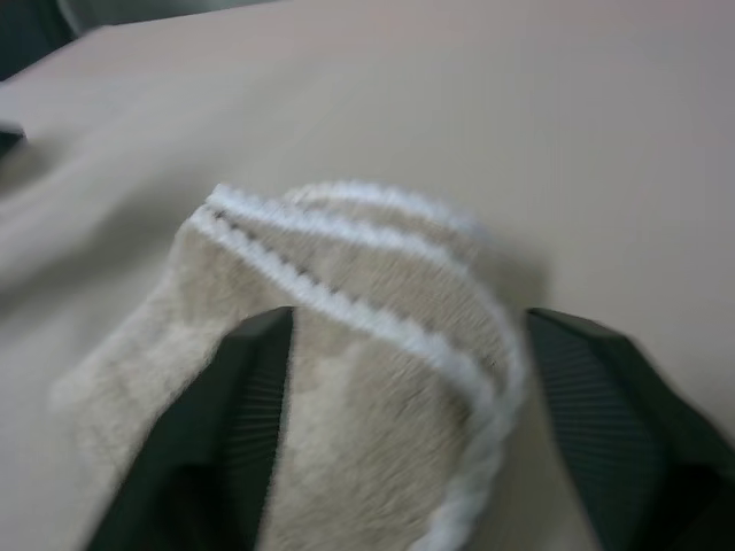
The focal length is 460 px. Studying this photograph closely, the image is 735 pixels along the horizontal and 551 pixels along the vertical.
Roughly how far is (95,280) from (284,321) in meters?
0.205

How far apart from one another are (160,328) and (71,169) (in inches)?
9.68

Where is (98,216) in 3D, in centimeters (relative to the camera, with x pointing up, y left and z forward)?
(3.9, 17.6, 30.0)

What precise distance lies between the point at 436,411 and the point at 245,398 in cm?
6.8

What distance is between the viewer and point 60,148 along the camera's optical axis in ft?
1.305

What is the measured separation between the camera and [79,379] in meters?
0.202

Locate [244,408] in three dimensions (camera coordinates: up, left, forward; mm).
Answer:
(-20, 17, 67)

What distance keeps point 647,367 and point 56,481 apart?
20.7 cm

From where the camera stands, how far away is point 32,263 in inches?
11.08

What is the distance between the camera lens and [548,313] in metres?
0.095

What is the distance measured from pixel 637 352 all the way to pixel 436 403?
0.059 meters

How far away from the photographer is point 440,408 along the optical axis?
12.2 centimetres

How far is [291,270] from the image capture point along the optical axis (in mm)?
172

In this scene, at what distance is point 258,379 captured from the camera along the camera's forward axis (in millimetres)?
75

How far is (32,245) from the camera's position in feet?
0.975

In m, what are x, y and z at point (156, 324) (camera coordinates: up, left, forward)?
(-0.022, 0.092, 0.203)

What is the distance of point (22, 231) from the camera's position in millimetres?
313
